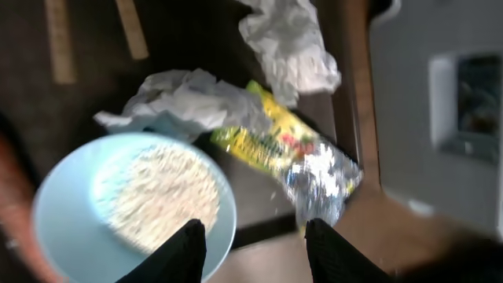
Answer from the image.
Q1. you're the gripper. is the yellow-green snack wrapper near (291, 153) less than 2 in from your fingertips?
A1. No.

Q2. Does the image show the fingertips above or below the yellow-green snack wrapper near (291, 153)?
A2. Below.

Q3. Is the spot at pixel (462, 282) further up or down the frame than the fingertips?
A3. Down.

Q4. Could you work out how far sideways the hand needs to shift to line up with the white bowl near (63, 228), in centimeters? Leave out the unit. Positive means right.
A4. -12.3

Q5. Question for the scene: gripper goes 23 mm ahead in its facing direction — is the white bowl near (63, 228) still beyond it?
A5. Yes.

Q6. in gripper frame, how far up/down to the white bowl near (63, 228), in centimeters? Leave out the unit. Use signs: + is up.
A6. -5.0

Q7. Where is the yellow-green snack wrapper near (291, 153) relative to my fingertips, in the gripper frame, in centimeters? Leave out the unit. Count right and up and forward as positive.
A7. (3.0, -2.5, 10.7)

